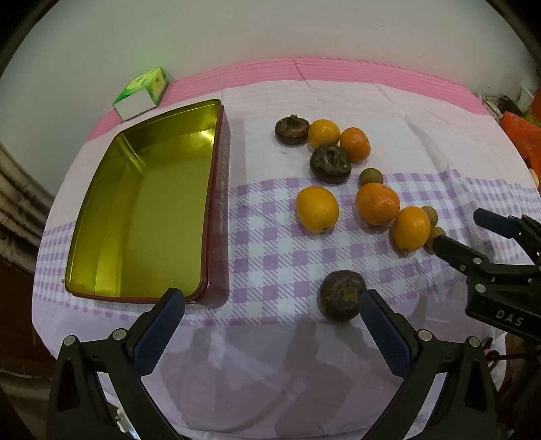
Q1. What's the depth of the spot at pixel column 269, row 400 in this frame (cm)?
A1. about 13.1 cm

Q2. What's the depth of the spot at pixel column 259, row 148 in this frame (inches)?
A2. about 9.7 in

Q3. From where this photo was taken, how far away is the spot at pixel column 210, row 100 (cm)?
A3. about 23.2 cm

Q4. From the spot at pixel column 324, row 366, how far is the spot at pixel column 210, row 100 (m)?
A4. about 0.324 m

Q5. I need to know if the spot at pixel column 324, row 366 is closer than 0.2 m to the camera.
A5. yes

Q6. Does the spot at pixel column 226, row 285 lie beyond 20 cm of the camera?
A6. no

